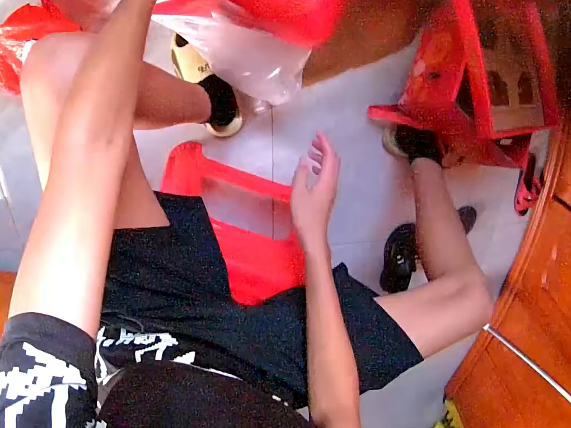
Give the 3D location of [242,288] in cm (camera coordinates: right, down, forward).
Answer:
(-7.3, 13.2, 59.5)

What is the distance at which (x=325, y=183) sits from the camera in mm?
531

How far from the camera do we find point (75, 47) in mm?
246

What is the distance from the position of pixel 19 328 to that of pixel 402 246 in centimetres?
102.2

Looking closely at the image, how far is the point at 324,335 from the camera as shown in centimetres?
46.6

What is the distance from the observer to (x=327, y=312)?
483 mm

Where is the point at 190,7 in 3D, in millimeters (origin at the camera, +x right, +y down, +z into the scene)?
(-142, -334, 471)

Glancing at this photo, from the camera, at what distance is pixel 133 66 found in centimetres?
26.0

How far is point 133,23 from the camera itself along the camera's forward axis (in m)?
0.263

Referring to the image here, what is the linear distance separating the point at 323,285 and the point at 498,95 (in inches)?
21.27

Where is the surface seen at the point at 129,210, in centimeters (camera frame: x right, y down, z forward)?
(-18.9, -0.2, 39.1)

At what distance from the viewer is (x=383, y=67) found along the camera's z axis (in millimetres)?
817

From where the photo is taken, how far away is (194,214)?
19.90 inches

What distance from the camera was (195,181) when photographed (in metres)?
0.699
